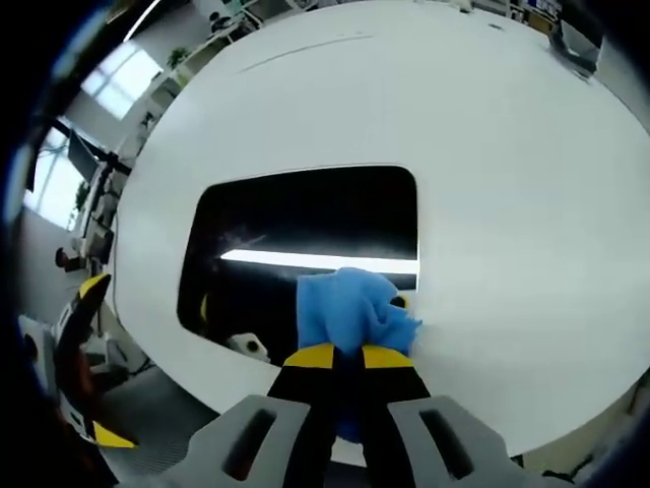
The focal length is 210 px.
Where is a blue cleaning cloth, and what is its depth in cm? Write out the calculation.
Location: (346, 310)
Edges: (359, 269), (359, 350)
Span in pixels = 350 - 269 = 81 px
Actual span ≈ 4.4 cm
Distance = focal length * actual span / span in pixels = 210 * 4.4 / 81 = 11.4 cm
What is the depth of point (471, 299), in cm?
12.0
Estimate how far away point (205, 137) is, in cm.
26.3
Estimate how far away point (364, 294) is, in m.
0.112
